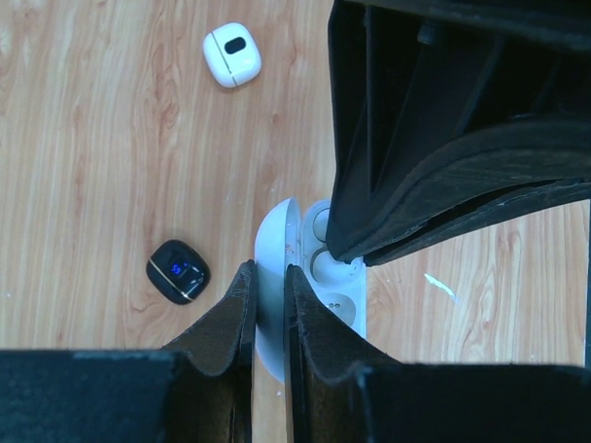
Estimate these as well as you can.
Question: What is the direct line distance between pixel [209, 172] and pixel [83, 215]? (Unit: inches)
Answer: 5.0

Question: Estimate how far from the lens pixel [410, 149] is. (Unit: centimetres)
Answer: 9.9

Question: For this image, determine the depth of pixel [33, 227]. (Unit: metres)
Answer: 0.385

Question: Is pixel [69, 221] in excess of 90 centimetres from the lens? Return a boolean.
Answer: False

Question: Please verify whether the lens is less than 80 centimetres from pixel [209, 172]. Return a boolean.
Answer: True

